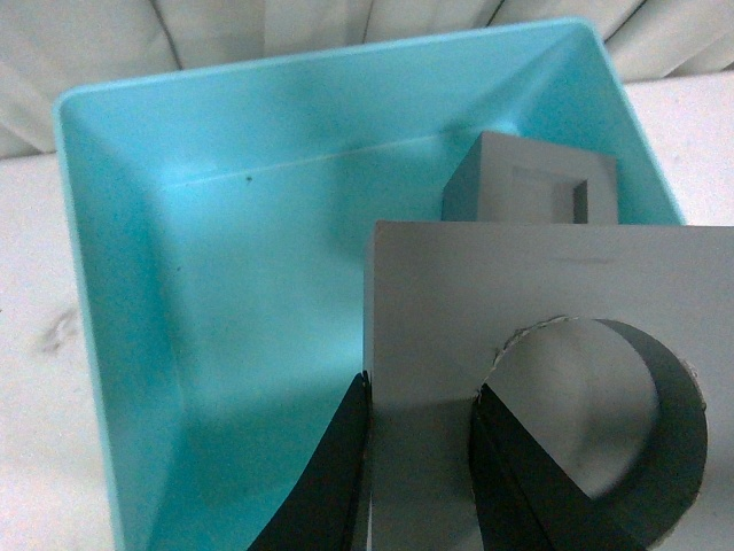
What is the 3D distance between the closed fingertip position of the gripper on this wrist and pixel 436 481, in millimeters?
22

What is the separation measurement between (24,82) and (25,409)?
0.190 metres

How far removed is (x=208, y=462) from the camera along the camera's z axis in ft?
0.899

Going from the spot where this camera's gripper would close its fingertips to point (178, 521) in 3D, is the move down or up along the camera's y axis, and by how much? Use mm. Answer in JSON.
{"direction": "down", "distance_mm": 99}

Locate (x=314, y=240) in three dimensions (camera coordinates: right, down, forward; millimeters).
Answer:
(-37, -30, 327)

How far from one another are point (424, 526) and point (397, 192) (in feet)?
0.926

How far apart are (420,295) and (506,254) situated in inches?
0.80

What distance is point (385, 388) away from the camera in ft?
0.296

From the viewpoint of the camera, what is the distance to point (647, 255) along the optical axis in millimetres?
97

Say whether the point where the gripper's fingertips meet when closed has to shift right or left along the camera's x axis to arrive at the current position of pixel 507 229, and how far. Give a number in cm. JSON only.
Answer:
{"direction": "right", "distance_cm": 2.1}

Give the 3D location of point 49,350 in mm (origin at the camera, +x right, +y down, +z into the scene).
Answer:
(-201, 44, 288)

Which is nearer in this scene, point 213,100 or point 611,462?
point 611,462

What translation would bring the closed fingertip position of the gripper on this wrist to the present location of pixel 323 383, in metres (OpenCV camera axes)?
(-0.037, 0.045, 0.197)

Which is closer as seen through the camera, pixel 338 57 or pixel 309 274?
pixel 338 57

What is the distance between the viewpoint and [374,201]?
34.2 cm

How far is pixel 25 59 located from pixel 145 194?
99mm

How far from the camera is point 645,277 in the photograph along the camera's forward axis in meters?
0.096

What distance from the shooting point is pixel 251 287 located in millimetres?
310

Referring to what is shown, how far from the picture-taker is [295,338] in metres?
0.305

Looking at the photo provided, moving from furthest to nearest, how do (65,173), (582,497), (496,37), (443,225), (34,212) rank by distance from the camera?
(34,212) > (496,37) > (65,173) > (443,225) > (582,497)

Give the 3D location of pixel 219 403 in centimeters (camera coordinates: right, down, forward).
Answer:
(-9.2, 7.6, 28.5)

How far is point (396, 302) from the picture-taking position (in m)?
0.091

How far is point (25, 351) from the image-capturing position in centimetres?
28.7

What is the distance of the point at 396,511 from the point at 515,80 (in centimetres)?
31.7

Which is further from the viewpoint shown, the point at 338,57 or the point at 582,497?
the point at 338,57

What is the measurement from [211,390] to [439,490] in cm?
22.8

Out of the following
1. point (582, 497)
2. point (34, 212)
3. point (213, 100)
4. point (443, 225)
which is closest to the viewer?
point (582, 497)
